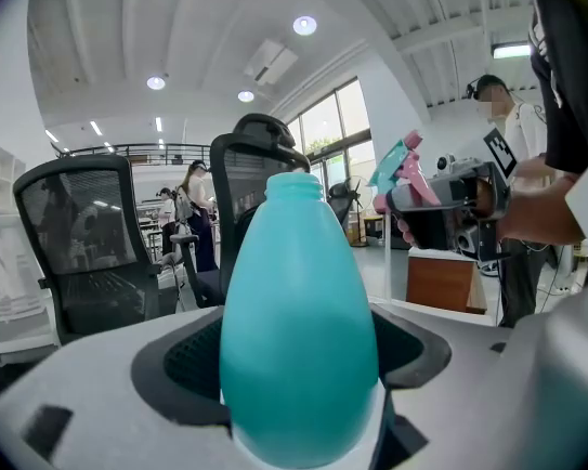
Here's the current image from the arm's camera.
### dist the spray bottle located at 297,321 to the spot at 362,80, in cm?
501 cm.

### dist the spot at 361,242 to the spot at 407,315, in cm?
365 cm.

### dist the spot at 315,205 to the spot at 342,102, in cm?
548 cm.

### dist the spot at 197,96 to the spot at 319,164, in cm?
447 cm.

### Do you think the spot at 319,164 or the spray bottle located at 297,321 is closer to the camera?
The spray bottle located at 297,321.

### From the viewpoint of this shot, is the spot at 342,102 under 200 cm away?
No.

